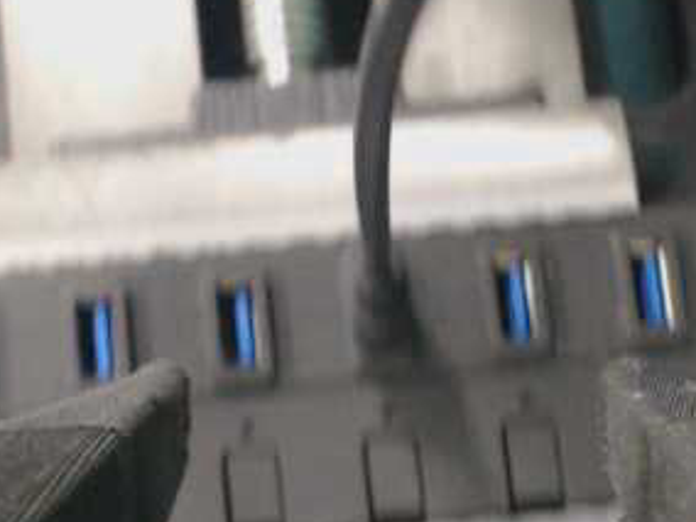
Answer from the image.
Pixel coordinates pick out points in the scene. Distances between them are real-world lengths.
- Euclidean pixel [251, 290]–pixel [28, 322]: 3.3 cm
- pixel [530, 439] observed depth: 23.3 cm
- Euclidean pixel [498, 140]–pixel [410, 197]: 1.6 cm
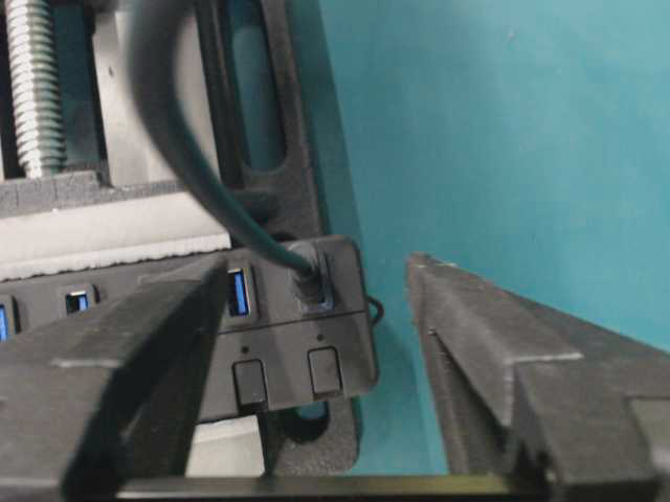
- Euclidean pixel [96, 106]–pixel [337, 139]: 8.6 cm
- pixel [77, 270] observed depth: 18.3 cm
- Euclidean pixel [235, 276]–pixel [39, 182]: 6.2 cm
